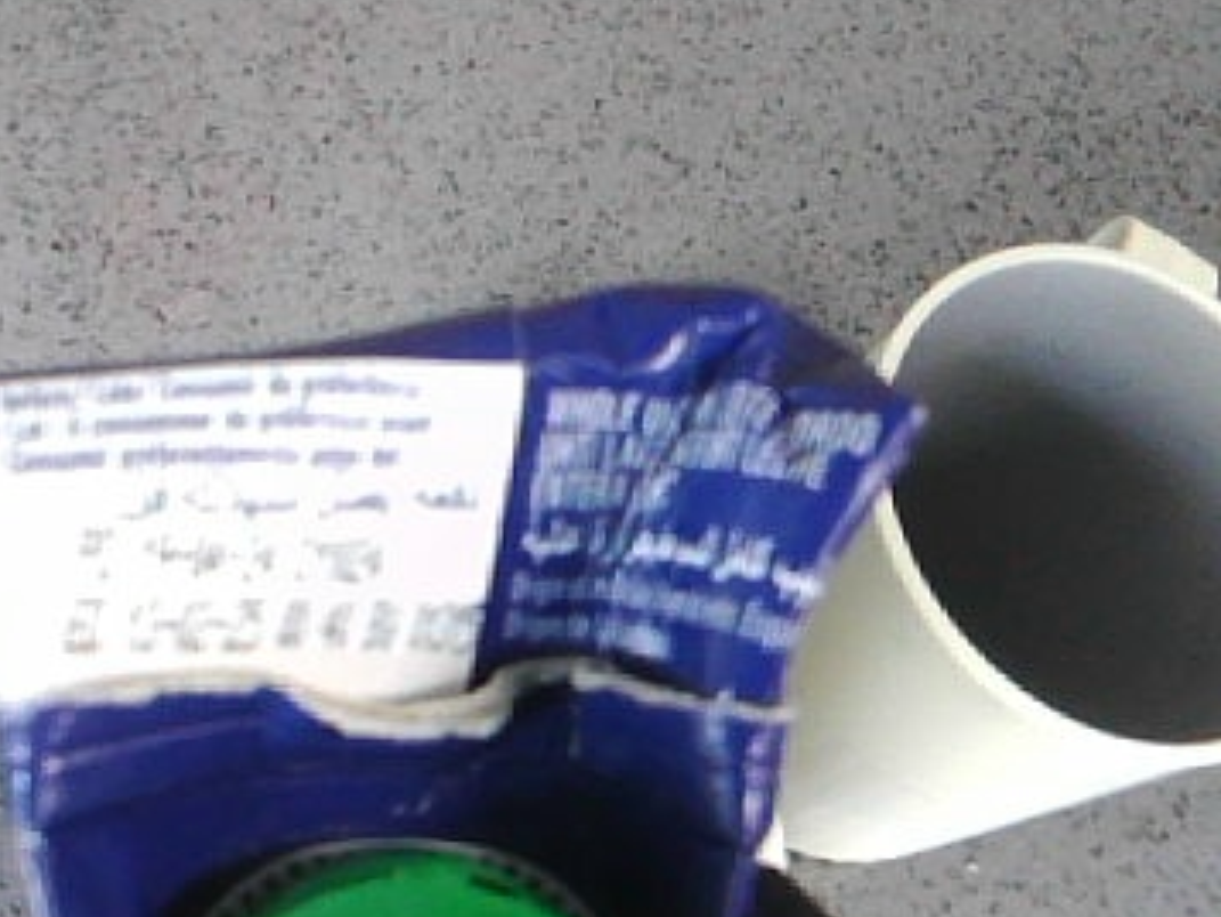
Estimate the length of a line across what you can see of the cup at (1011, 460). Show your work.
Actual size ≈ 8.3 cm
Edges: (957, 272), (1106, 791)
Size in pixels = √((1106 − 957)² + (791 − 272)²) = 540 px
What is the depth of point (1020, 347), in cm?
28.6
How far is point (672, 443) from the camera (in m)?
0.093
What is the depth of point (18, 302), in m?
0.327
